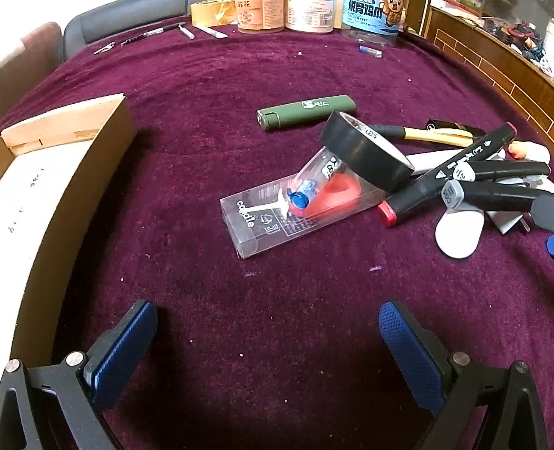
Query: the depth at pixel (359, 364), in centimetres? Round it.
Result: 10 cm
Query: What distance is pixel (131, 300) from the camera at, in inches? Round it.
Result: 4 in
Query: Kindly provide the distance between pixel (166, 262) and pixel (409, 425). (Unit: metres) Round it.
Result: 0.14 m
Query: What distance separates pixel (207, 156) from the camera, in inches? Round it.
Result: 6 in
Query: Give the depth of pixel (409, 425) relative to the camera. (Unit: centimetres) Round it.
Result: 8 cm
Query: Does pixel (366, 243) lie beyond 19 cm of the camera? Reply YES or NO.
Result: NO
